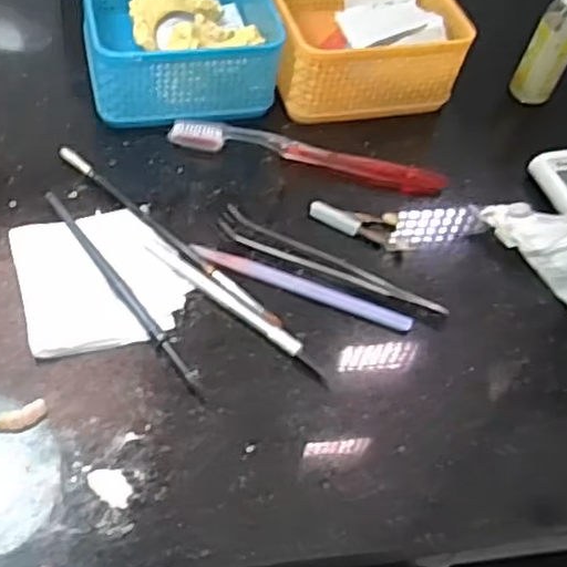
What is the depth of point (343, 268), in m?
0.456
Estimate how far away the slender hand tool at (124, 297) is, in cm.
43.6
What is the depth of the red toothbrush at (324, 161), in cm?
51.4
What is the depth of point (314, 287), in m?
0.448
